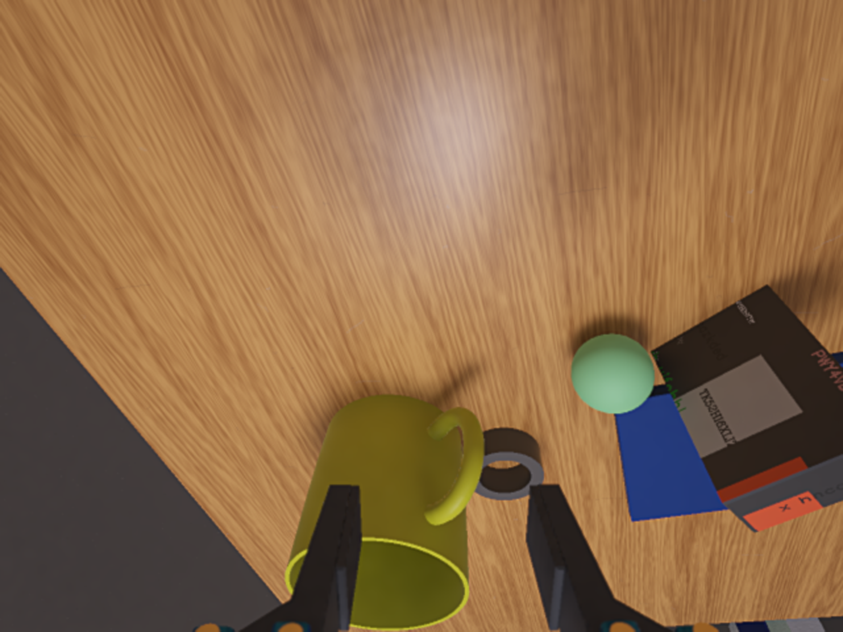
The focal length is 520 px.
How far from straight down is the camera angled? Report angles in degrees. 36 deg
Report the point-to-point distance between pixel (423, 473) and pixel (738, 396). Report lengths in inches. 5.9 in
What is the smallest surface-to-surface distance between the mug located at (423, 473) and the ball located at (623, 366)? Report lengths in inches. 2.0 in
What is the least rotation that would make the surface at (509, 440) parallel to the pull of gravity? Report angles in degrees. 0 deg
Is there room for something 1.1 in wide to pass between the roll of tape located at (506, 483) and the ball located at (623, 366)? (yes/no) yes
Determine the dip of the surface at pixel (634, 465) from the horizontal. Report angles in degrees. 0 deg
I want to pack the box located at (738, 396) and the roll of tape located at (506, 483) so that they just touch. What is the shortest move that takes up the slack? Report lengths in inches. 3.5 in
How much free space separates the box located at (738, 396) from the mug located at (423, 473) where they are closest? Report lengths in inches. 3.6 in
